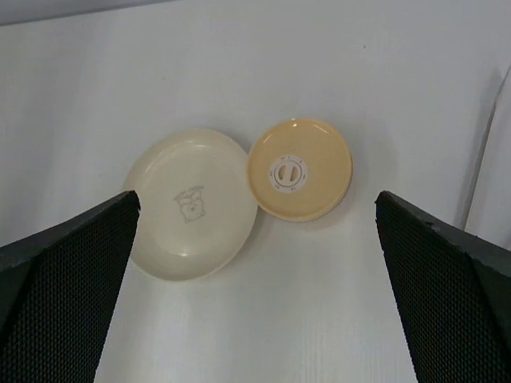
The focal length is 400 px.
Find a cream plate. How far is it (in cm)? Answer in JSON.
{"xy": [188, 178], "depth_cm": 52.8}
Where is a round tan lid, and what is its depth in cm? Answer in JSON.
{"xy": [298, 171], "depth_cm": 42.2}
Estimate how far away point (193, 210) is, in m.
0.511
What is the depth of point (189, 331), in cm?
46.1
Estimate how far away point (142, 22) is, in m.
0.670
